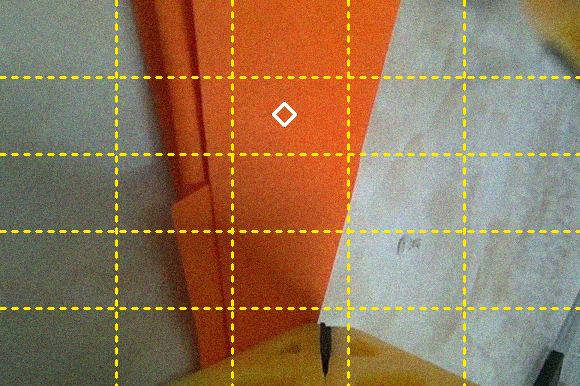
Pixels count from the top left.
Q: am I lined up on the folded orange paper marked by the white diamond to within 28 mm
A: no
